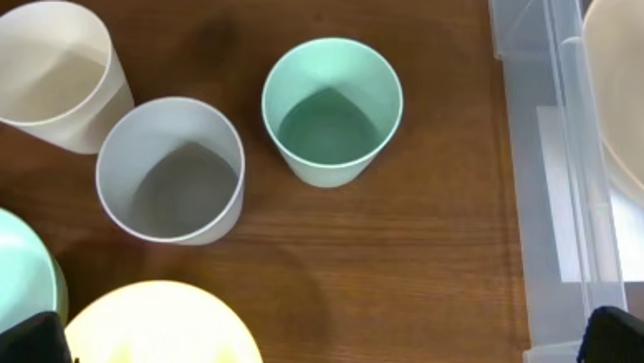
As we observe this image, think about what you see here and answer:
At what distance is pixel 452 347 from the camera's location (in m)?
0.34

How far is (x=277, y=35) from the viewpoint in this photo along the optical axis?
400 mm

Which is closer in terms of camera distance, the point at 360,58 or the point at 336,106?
the point at 360,58

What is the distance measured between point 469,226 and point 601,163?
13.4 centimetres

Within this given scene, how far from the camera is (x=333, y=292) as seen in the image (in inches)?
13.76

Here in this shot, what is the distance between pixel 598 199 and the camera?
23.5 cm

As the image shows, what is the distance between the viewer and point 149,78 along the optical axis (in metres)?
0.39

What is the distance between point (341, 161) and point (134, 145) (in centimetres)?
13.6

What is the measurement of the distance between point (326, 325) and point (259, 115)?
5.91 inches

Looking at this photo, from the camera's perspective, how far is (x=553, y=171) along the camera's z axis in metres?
0.35

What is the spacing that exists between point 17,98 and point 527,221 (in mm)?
334

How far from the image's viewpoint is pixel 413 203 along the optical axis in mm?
367

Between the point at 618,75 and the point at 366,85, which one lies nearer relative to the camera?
the point at 366,85

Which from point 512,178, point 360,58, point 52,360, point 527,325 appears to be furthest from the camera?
point 512,178

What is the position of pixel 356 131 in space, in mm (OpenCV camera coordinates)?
(25, -35, 376)

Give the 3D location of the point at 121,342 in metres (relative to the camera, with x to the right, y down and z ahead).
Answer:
(-0.120, 0.096, 0.329)

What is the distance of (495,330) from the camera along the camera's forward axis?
0.34 meters

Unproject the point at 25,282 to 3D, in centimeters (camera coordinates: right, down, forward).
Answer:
(-18.6, 6.3, 34.3)

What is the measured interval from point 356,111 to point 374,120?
2.2 centimetres

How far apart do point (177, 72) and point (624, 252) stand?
335 mm

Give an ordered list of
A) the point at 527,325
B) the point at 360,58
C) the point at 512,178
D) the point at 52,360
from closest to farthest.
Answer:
the point at 52,360, the point at 360,58, the point at 527,325, the point at 512,178

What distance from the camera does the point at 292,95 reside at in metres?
0.34

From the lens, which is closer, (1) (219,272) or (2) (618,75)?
(1) (219,272)
